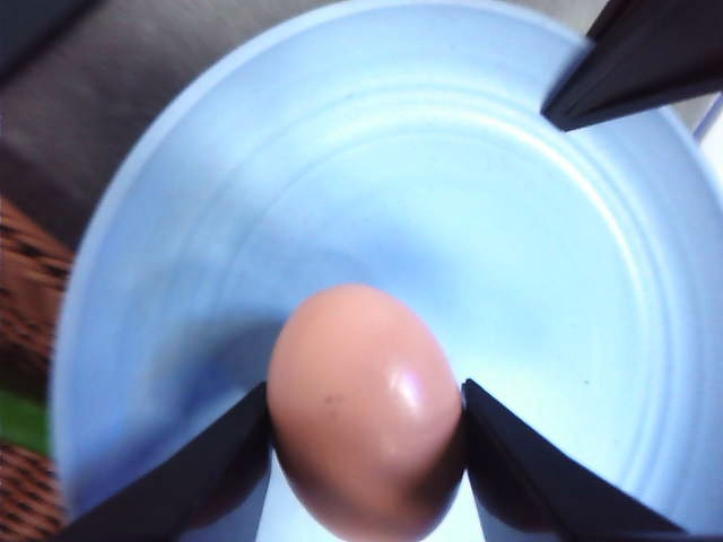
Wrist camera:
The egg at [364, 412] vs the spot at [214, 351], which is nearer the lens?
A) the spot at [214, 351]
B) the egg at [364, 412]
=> B
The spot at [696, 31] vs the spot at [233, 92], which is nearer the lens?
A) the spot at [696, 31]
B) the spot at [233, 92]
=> A
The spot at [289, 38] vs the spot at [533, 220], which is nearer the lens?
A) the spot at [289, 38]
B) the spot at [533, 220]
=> A
